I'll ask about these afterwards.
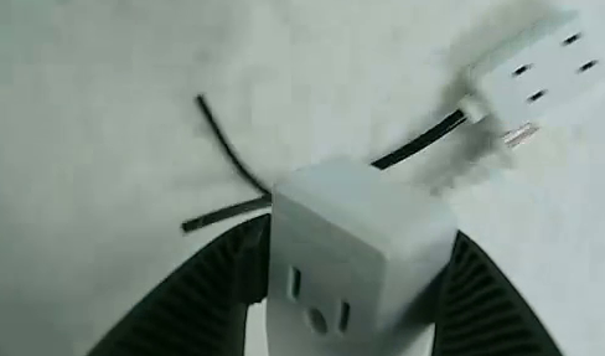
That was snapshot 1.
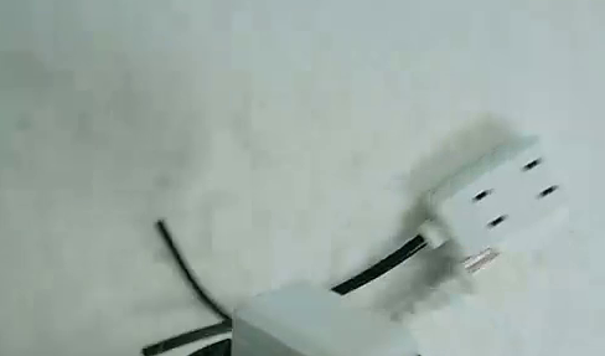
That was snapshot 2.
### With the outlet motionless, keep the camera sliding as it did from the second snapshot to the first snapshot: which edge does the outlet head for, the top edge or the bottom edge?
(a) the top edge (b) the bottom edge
(a) the top edge

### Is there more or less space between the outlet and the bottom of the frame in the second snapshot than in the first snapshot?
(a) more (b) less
(b) less

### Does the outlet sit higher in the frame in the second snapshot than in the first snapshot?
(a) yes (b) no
(b) no

